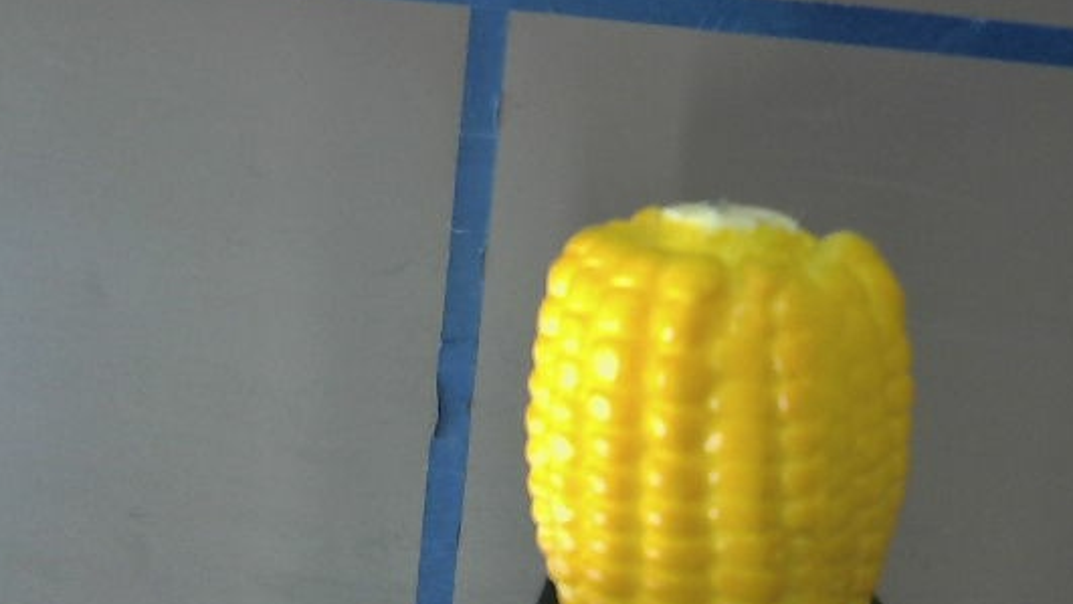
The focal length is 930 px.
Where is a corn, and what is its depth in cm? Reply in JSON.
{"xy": [720, 413], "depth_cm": 10.9}
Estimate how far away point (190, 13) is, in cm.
23.9
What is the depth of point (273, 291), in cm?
24.7
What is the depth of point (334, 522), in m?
0.253
